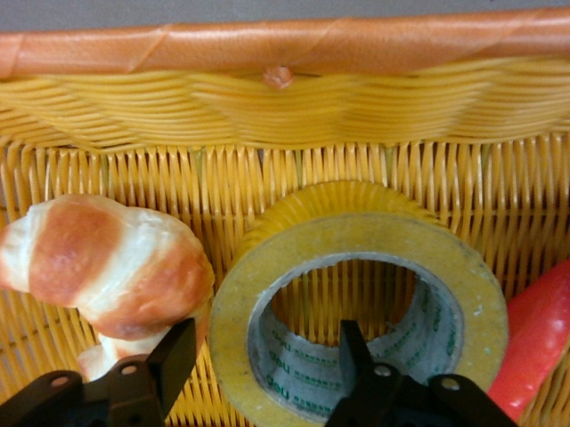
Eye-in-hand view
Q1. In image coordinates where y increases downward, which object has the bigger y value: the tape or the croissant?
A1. the tape

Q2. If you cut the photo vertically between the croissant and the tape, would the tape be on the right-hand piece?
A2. yes

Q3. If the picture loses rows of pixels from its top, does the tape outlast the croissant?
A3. yes

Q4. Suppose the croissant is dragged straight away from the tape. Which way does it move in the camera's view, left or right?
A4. left

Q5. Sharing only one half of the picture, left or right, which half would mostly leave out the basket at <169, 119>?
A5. right

